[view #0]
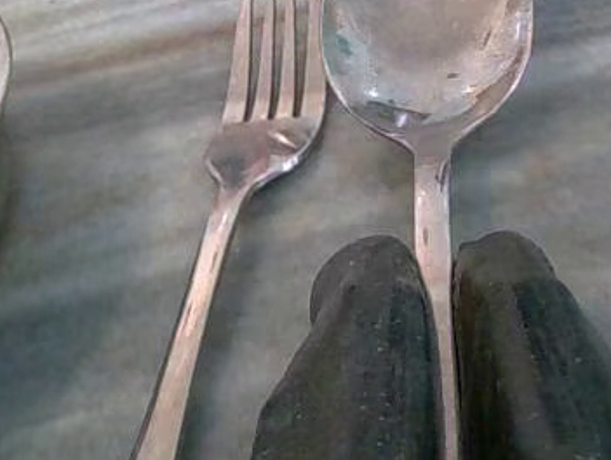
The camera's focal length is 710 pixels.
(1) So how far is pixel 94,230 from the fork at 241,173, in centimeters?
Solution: Around 2.8 centimetres
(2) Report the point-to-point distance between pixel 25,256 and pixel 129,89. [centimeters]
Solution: Around 4.8 centimetres
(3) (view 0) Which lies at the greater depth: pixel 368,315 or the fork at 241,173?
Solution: The fork at 241,173
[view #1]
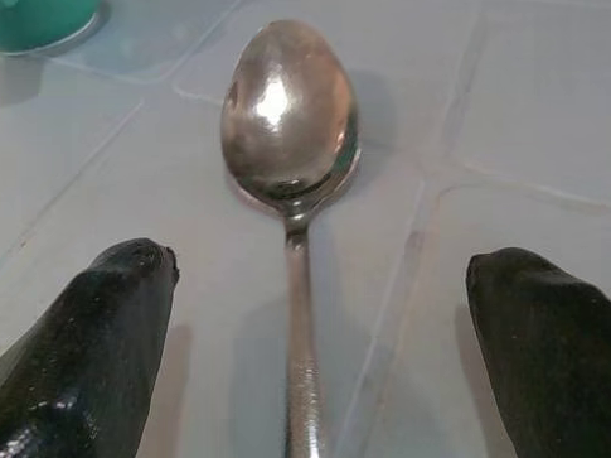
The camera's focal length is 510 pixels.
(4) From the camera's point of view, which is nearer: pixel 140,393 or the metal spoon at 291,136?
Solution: Pixel 140,393
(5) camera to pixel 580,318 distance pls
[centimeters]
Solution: Around 7.2 centimetres
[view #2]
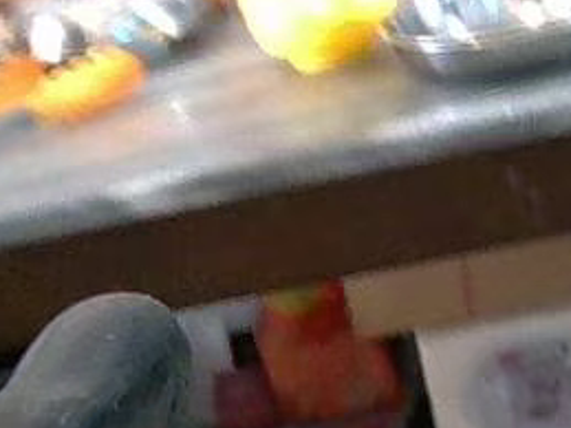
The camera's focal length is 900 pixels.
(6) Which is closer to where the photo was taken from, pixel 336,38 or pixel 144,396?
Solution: Pixel 144,396
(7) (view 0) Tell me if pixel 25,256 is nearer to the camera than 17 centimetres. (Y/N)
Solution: Y
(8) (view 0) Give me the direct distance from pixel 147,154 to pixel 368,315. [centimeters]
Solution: Around 7.6 centimetres
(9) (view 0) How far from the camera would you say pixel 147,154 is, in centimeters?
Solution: Around 14.2 centimetres
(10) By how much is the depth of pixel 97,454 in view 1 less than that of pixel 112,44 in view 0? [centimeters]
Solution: 11.6 centimetres
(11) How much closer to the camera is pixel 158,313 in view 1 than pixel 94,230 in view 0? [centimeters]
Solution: 3.9 centimetres
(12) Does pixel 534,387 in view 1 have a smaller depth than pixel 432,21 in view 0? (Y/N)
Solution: Y
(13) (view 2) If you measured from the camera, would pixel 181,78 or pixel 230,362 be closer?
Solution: Pixel 181,78
